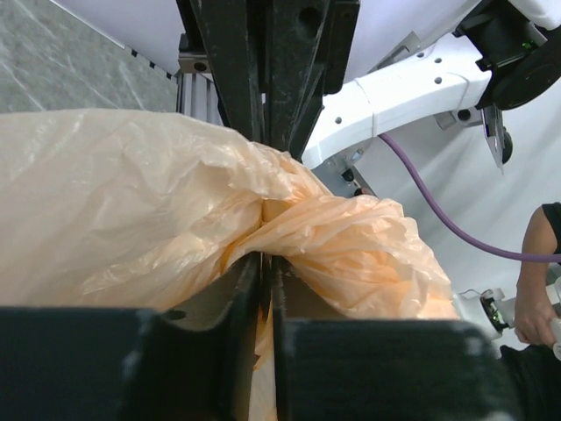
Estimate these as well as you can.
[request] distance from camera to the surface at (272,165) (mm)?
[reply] Maybe 117 mm.
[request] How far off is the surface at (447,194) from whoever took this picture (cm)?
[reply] It's 111.8 cm away.
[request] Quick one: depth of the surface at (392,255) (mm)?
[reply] Estimated at 116 mm.
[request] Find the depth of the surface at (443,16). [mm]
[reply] It's about 605 mm away.
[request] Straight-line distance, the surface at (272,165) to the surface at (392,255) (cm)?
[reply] Roughly 5.1 cm in a straight line.
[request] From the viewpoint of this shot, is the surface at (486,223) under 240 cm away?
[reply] yes
